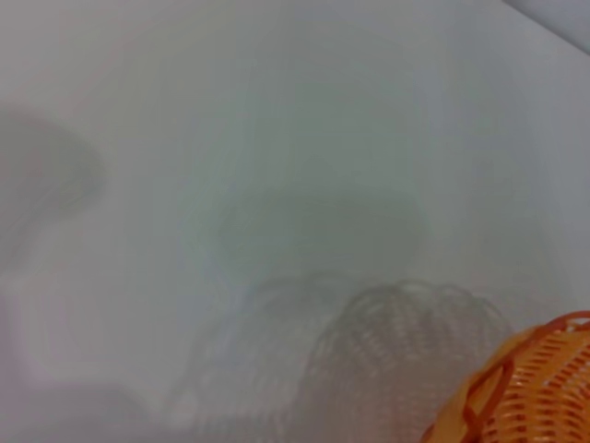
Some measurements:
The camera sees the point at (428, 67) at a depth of thirty-two centimetres.
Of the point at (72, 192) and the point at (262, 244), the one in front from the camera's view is the point at (72, 192).
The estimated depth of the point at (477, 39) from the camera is thirty-seven centimetres.
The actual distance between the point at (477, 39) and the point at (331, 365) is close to twenty-five centimetres.
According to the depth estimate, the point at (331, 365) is twenty-three centimetres from the camera.
